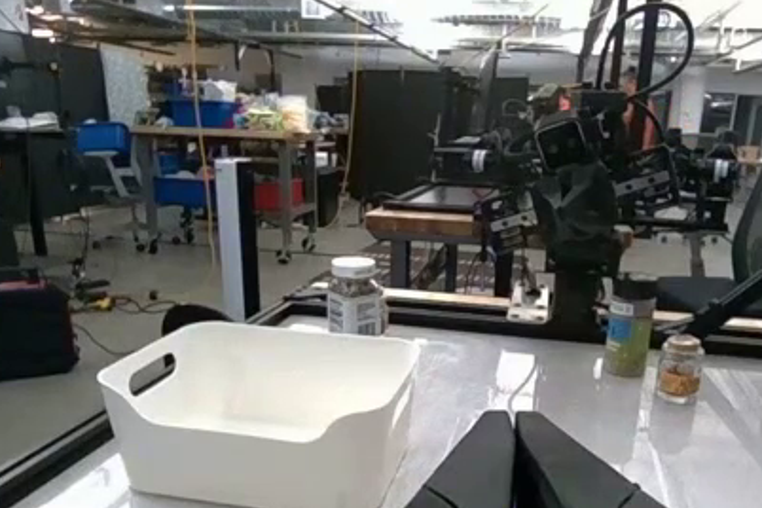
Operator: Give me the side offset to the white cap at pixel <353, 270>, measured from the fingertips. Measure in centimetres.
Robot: left 10.6 cm
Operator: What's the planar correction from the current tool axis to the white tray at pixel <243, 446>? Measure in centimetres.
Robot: left 14.3 cm; down 13.5 cm
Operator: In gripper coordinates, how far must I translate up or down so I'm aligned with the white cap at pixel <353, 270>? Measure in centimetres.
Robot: down 7.5 cm
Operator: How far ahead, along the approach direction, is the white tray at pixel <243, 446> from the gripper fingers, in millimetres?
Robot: roughly 229 mm
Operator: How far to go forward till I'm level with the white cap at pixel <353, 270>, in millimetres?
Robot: roughly 428 mm
